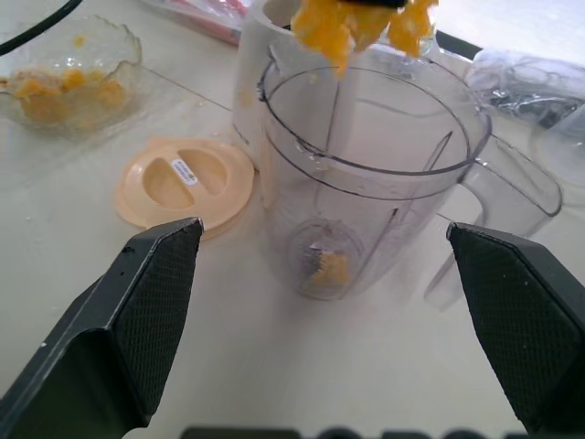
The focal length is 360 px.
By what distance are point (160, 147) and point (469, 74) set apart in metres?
0.485

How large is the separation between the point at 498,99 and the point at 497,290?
0.555m

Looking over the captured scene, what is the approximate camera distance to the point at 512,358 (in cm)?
7.2

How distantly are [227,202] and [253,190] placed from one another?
5.0 centimetres

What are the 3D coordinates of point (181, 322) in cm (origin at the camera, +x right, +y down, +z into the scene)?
(-2.5, 2.4, 8.4)

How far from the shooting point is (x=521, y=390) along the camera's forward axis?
6.9 cm

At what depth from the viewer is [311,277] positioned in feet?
0.926

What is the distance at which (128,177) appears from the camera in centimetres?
34.4

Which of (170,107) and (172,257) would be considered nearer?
(172,257)

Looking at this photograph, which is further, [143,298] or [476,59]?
[476,59]

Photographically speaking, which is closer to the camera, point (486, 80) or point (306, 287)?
point (306, 287)

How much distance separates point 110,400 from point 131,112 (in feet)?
1.446

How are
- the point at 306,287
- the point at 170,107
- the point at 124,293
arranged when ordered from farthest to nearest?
the point at 170,107
the point at 306,287
the point at 124,293

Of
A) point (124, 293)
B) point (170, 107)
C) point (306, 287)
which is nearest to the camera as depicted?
point (124, 293)

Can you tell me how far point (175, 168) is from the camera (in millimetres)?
353

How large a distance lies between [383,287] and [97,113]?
1.114 ft

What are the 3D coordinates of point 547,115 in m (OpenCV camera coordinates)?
(0.361, -0.148, 0.500)

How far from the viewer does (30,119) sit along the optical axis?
0.343 m

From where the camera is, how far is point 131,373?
0.197 feet

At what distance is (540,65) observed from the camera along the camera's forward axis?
548 mm

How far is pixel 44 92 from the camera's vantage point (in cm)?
38.1

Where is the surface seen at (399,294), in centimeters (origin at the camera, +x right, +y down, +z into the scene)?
(9.6, 6.4, 31.2)

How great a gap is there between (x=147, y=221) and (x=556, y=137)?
51.6 centimetres
